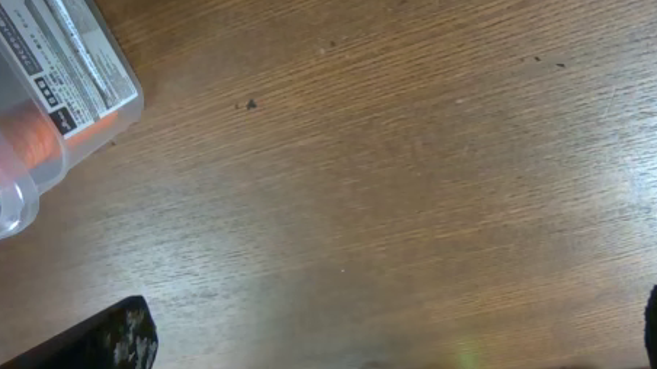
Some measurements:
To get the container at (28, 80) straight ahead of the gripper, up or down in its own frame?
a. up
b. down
a
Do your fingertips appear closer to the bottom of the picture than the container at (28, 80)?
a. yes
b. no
a
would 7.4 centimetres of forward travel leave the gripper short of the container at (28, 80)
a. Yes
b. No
a
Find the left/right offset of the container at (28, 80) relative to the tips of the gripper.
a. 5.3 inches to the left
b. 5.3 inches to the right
a
